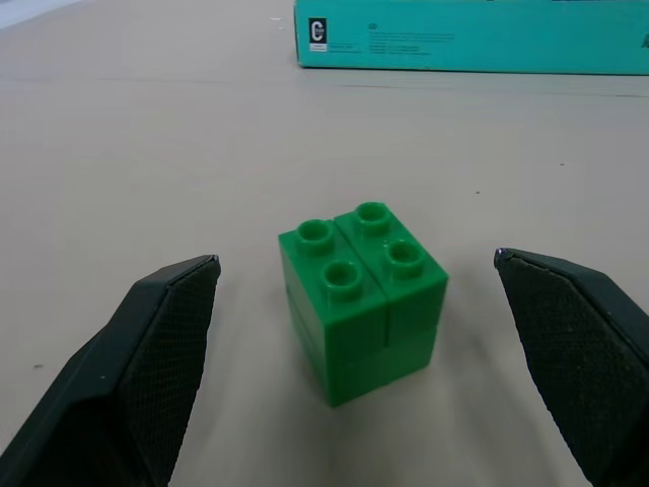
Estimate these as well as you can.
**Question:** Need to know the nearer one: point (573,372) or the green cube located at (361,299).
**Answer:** point (573,372)

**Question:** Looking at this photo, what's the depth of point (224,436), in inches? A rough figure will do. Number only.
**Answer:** 4

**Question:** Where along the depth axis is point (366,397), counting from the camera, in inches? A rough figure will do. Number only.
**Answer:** 4

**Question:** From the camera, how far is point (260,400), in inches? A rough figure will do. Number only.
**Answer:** 4

